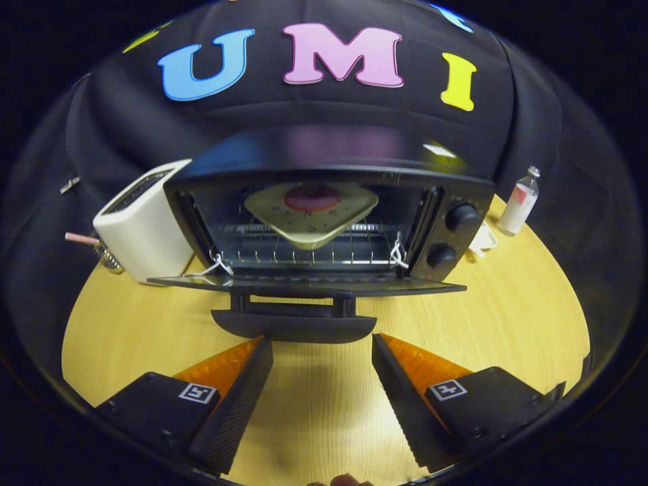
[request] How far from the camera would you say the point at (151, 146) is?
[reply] 50.6 cm
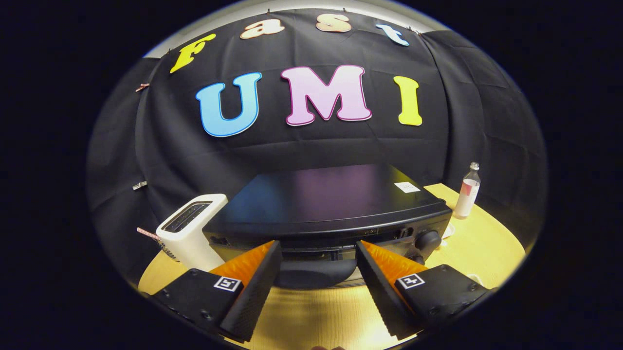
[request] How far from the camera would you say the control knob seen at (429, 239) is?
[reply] 14.7 cm
